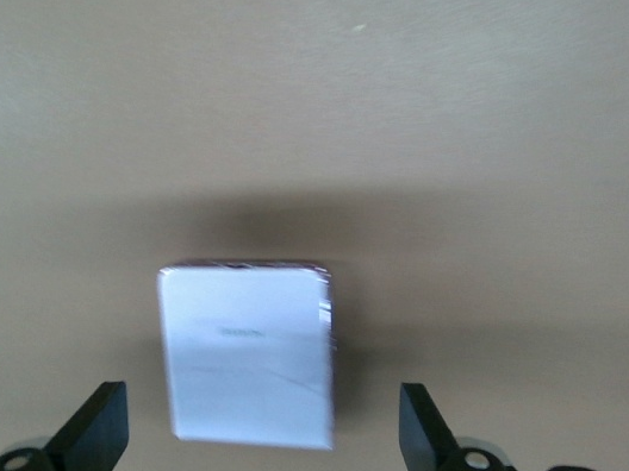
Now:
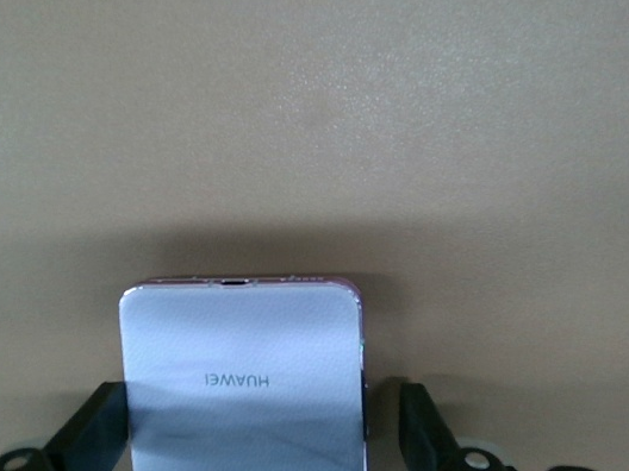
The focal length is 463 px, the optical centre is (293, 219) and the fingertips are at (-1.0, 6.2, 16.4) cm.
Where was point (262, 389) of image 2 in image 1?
[259, 339]
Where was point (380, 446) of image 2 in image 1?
[349, 365]
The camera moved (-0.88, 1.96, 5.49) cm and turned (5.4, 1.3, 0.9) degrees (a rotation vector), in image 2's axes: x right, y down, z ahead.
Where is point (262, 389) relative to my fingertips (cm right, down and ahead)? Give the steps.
In image 1: (259, 339)
Lens distortion: small
With the camera's turn undone = (259, 339) rotated by (-5.4, -1.3, -0.9) degrees = (250, 388)
Parallax in x = 250 - 262 = -12 px
Pixels from centre = 250 - 293 = -43 px
Depth = (focal length · move right - pixels from centre · move ahead) / parallax = (463 · (-0.88) - (-43) · 5.49) / (-12) = (-407.44 - (-236.07)) / (-12) = -171.37 / (-12) = 14.3 cm
Right of the camera = (x - centre x) · depth / focal length = (262 - 293) · 14.3 / 463 = -1.0 cm
Down from the camera = (y - centre y) · depth / focal length = (389 - 219) · 14.3 / 463 = 5.3 cm
From the fingertips = (right, down, depth) - fingertips = (-1.0, 5.3, 14.3) - (-1.0, 6.2, 16.4) = (0.0, -0.9, -2.1) cm
Between the fingers? maybe
